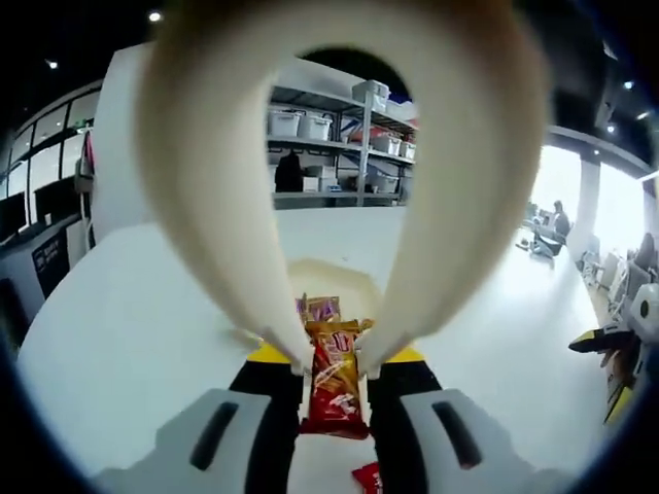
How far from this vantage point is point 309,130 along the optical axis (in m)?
1.90

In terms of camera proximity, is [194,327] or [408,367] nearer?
[408,367]

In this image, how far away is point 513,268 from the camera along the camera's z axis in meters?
0.48

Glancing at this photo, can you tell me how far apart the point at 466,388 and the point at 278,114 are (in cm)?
215.0

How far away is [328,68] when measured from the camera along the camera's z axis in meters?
2.26

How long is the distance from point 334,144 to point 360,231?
1.71 metres

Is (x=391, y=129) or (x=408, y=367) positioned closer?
(x=408, y=367)

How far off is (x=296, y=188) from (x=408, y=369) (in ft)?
7.96

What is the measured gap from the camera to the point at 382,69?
2.38 meters

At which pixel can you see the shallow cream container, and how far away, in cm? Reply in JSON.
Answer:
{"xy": [330, 284], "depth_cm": 33.7}

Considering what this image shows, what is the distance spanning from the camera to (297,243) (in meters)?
0.54

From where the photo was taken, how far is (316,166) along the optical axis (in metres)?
2.47

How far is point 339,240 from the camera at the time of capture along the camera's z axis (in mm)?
585

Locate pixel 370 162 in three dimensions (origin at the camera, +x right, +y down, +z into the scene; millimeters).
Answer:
(530, -1266, 3036)

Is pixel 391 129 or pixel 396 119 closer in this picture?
pixel 396 119

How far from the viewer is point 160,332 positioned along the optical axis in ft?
0.62

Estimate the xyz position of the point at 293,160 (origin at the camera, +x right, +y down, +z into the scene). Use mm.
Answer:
(-454, -979, 2278)

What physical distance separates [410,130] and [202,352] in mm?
3546
